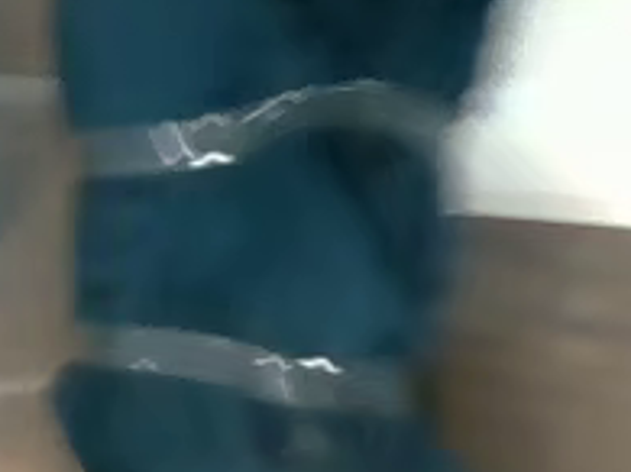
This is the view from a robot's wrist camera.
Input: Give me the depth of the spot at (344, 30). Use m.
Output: Roughly 0.283 metres
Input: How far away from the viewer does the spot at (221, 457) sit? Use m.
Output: Roughly 0.297 metres
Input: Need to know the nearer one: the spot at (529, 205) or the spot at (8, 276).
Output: The spot at (529, 205)
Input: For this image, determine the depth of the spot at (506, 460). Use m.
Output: Roughly 0.330 metres
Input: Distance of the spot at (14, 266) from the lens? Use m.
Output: Roughly 0.427 metres
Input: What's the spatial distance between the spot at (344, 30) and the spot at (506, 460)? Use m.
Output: Roughly 0.143 metres
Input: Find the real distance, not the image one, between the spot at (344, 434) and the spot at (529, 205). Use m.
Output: Roughly 0.094 metres
